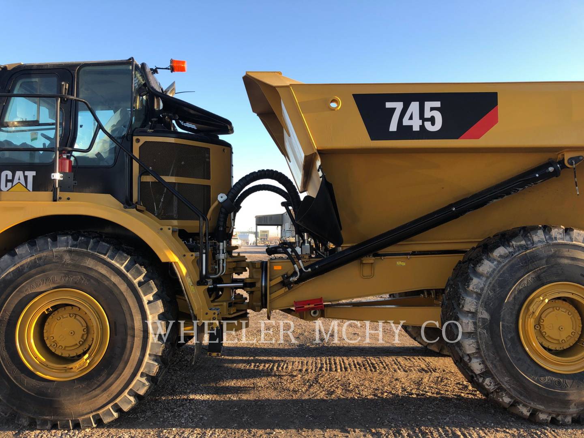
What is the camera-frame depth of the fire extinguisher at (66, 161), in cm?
290.0
